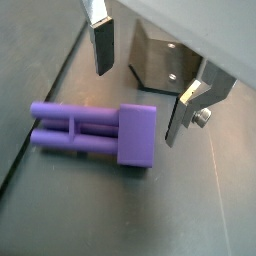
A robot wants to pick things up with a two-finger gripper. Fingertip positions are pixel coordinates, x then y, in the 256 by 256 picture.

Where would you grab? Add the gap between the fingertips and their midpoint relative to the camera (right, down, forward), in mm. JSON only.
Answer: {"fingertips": [[104, 167], [110, 107]], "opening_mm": 68, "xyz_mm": [-21, 5, 192]}

